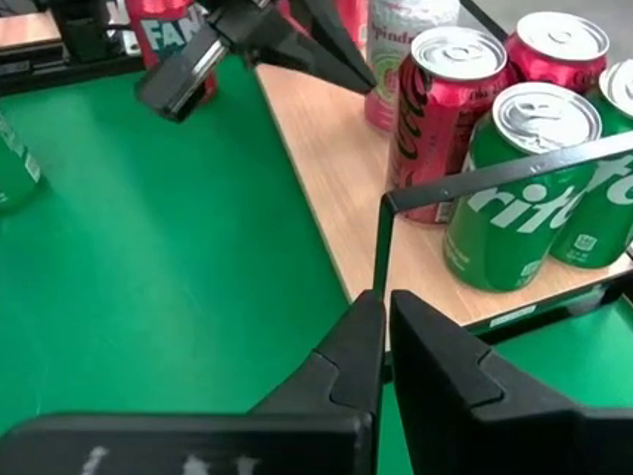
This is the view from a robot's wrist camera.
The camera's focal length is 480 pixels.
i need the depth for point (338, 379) Roughly 65 millimeters.
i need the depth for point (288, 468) Roughly 35 millimeters.
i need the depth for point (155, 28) Roughly 434 millimeters.
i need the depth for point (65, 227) Roughly 411 millimeters.
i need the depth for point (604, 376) Roughly 311 millimeters.
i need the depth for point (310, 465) Roughly 35 millimeters.
